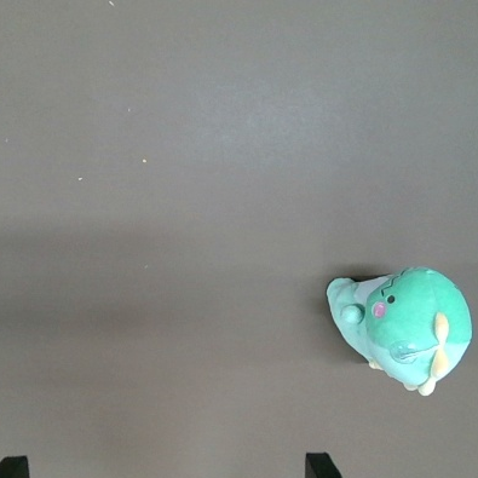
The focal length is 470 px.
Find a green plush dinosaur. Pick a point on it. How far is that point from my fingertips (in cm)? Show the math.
Where the fingertips would meet: pixel (168, 462), depth ≈ 16.4 cm
Green plush dinosaur: pixel (402, 328), depth ≈ 46.6 cm
Ahead = object depth − fingertip depth = 46.6 − 16.4 = 30.2 cm
Right of the fingertips ≈ 21.4 cm
Down from the fingertips ≈ -2.4 cm
Distance = √(ahead² + right² + down²) = √(30.2² + 21.4² + (-2.4)²) = 37.1 cm
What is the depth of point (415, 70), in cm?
55.7
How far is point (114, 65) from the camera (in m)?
0.549
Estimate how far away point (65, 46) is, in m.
0.542
